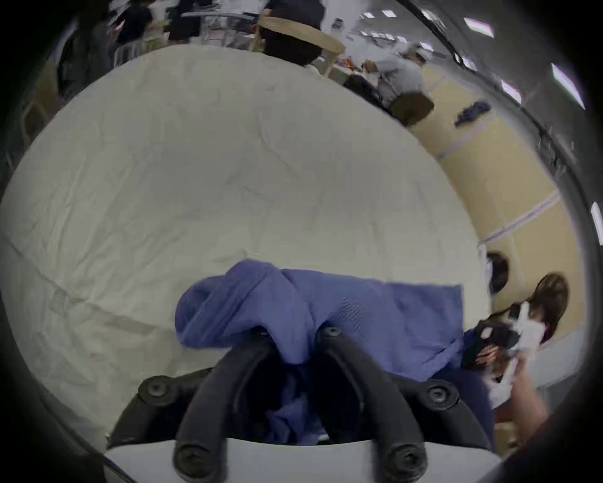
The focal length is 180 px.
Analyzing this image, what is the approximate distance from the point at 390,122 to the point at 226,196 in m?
0.930

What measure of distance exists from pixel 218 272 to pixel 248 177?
0.108 meters

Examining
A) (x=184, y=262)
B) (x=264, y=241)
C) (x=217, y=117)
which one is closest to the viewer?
(x=184, y=262)

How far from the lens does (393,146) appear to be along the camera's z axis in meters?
0.475

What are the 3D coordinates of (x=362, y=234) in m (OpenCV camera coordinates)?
(0.080, -0.010, 0.226)

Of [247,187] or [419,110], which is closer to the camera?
[247,187]

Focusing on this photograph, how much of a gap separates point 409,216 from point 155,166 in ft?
1.355

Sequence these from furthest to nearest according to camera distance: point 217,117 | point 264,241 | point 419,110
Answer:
point 419,110 → point 217,117 → point 264,241

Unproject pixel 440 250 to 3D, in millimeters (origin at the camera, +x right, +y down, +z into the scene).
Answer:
(327, 18, 340)

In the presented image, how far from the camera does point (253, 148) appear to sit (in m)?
0.203

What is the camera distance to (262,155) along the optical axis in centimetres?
20.3

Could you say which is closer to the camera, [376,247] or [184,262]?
[184,262]

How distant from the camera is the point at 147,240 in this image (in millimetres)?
114

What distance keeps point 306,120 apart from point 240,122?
0.138 meters

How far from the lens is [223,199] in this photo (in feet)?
0.523

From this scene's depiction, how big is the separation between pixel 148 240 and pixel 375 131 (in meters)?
0.601

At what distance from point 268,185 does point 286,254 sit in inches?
3.19

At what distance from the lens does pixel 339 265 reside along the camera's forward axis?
18.9 cm

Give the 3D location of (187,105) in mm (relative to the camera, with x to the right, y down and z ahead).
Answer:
(-179, -216, 188)

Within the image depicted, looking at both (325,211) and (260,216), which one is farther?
(325,211)

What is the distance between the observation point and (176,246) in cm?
12.6

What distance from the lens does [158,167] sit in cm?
13.8

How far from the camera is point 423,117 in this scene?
1.084 m
